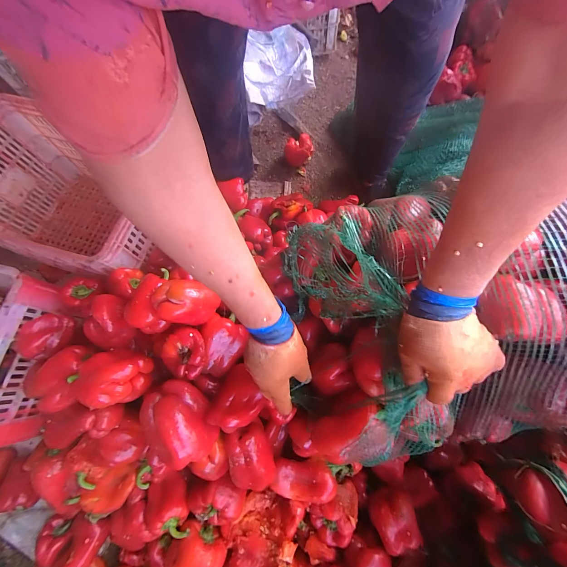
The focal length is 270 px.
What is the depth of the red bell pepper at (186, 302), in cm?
45.6
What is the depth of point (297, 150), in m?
0.861
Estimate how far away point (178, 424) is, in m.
0.387
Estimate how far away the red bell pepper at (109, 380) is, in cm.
46.6
